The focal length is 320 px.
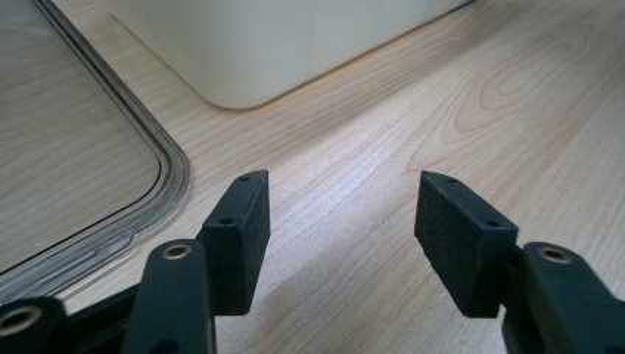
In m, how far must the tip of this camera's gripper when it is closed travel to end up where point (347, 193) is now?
0.034

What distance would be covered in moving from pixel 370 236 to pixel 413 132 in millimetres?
72

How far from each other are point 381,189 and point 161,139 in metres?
0.111

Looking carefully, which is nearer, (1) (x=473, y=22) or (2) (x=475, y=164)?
(2) (x=475, y=164)

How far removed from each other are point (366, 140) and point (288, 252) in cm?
7.5

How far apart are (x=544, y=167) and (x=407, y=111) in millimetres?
75

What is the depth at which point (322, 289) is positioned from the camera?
118mm

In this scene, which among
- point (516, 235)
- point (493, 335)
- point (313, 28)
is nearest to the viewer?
point (516, 235)

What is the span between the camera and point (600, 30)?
0.859 ft

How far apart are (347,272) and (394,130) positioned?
0.087 metres

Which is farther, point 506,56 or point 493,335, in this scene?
point 506,56

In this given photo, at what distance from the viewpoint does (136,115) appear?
0.557 feet

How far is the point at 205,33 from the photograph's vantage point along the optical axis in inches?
5.56

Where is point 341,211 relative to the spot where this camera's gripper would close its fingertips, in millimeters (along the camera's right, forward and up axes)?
(3, 27, -8)

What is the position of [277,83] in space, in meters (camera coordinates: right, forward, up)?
(-0.019, 0.176, 0.052)

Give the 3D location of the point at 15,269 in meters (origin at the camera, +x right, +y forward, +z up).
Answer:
(-0.108, 0.116, -0.033)

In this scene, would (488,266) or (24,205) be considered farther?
(24,205)

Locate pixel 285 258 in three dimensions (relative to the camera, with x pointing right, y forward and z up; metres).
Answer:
(-0.011, 0.126, -0.032)

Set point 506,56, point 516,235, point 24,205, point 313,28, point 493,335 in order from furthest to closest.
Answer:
point 506,56 → point 313,28 → point 24,205 → point 493,335 → point 516,235

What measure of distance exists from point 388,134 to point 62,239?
0.507ft

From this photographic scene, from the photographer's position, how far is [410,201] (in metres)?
0.145

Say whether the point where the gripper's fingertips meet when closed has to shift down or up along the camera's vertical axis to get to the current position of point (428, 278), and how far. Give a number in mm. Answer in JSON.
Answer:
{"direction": "down", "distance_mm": 31}

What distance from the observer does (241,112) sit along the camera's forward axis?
0.588ft

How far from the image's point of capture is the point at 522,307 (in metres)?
0.064

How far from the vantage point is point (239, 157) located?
0.520 feet

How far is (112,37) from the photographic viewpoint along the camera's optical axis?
0.224 metres

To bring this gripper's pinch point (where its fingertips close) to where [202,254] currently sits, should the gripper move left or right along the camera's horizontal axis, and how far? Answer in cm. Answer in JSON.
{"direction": "left", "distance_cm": 3.2}
